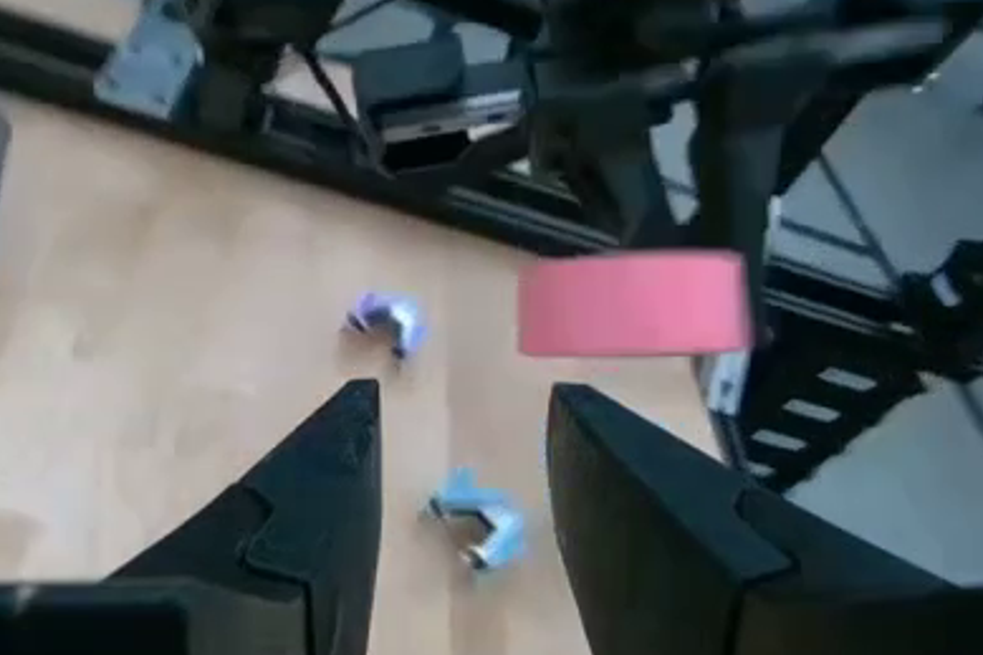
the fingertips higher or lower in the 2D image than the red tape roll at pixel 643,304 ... lower
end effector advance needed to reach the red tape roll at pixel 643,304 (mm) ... 93
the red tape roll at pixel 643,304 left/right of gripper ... right
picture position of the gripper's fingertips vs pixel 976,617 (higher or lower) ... higher
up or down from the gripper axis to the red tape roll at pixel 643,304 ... down
